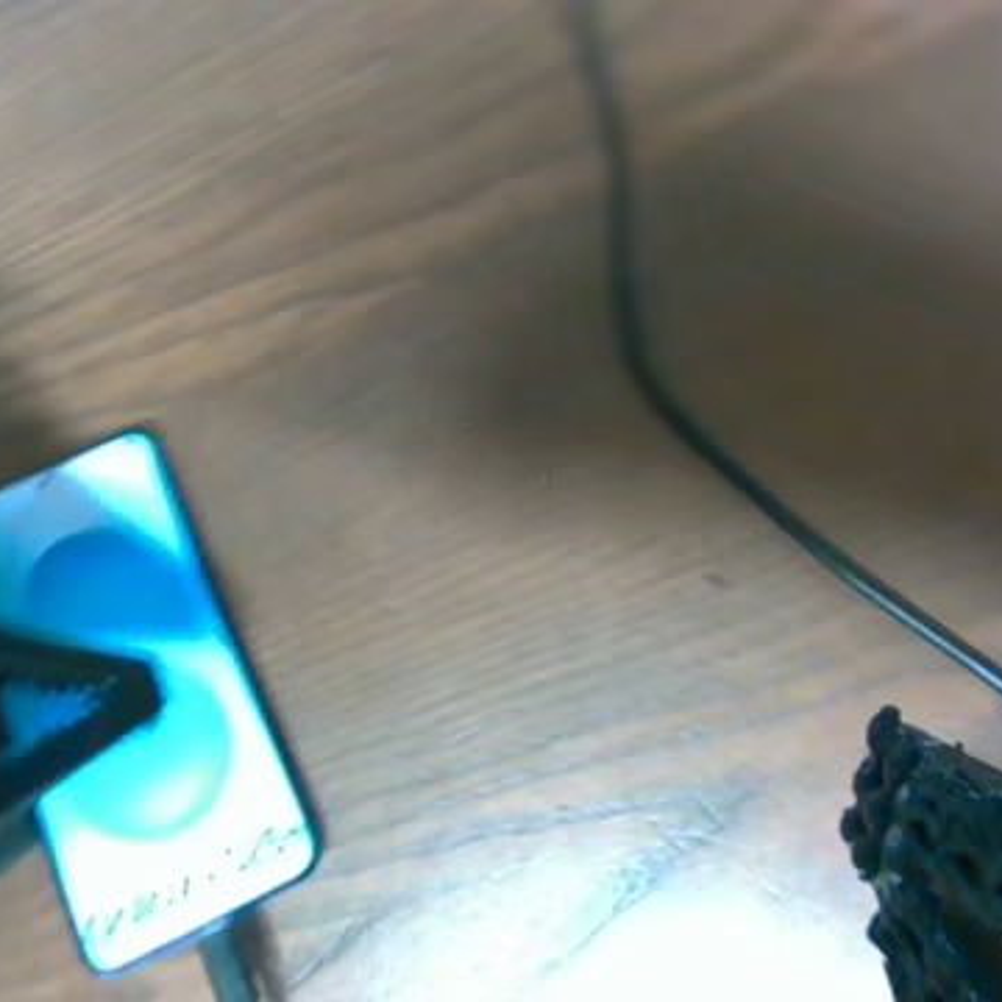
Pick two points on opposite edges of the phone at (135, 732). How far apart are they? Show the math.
Physical size ≈ 16.5 cm
Edges: (32, 477), (214, 926)
Size in pixels = √((214 - 32)² + (926 - 477)²) = 484 px
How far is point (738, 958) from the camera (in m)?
0.24
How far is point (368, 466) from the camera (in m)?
0.29
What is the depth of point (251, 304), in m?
0.32
